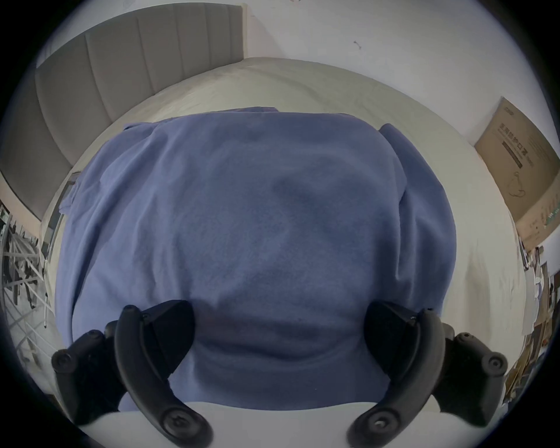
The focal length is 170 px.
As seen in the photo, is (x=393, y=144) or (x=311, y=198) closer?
(x=311, y=198)

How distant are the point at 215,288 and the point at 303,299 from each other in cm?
4.8

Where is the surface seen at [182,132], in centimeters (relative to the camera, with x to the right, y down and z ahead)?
(-8.4, -8.0, 11.2)

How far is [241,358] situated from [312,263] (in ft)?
0.23

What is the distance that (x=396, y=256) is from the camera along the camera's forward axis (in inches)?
3.31

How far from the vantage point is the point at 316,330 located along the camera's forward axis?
80 mm

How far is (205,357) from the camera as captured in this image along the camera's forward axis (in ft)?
0.23

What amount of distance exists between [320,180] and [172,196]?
0.10m

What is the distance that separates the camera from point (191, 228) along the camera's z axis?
9.2cm

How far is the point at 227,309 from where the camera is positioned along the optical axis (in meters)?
0.08

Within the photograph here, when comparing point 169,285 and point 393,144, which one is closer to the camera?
point 169,285

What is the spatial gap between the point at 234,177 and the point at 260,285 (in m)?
0.06

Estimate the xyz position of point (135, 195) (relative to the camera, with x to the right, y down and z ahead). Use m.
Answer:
(-0.128, -0.026, 0.109)

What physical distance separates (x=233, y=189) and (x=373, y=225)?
0.08m

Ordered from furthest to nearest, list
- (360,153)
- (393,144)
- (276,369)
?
1. (393,144)
2. (360,153)
3. (276,369)

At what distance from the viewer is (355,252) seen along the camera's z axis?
8.6cm

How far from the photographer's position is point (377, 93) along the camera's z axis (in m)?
0.34

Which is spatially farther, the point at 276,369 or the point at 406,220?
the point at 406,220

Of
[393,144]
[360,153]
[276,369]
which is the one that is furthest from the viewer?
[393,144]

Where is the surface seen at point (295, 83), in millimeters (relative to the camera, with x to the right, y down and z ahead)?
(33, -303, 271)

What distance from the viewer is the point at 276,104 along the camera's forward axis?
8.05 inches

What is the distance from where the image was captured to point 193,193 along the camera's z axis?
0.314 ft

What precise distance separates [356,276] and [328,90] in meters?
0.37
